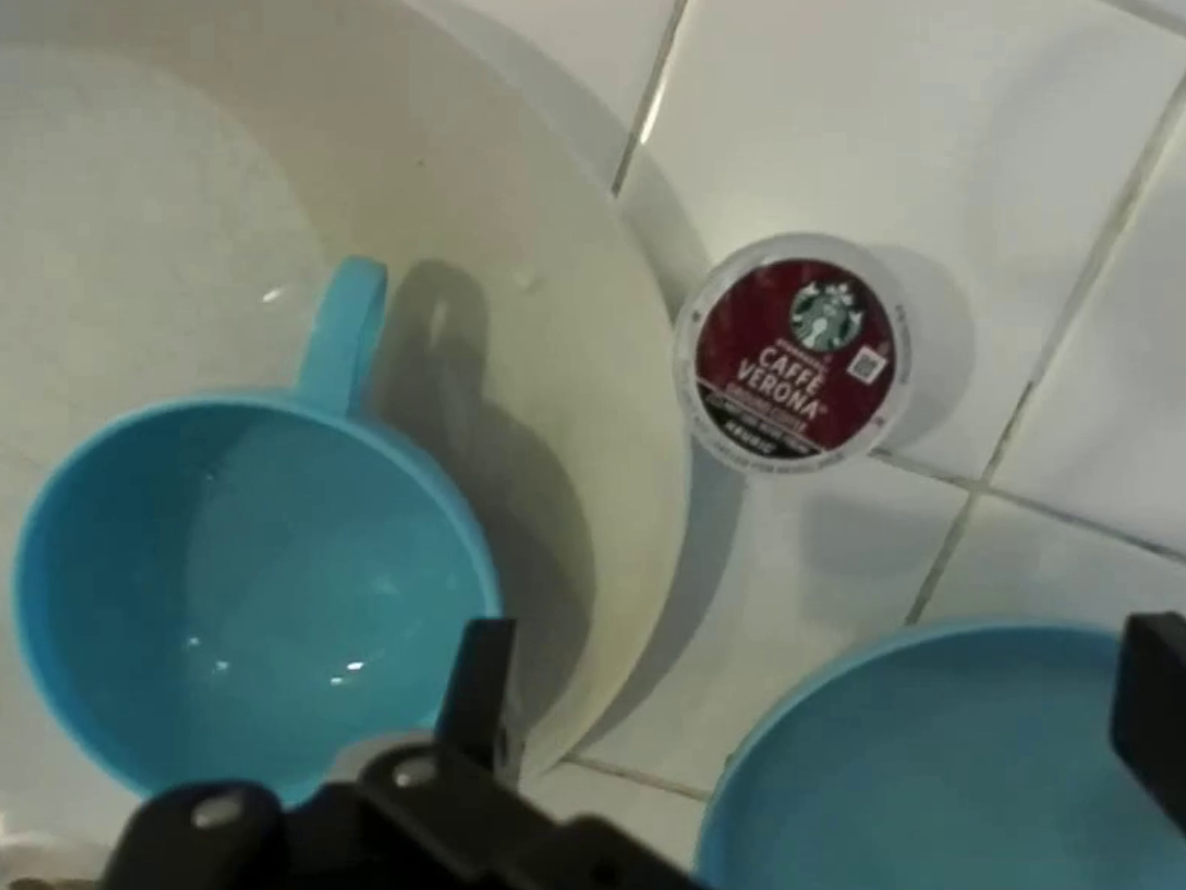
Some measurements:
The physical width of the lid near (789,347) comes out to 1.8 inches.
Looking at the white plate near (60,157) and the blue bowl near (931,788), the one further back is the blue bowl.
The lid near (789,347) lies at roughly 8.8 inches from the camera.
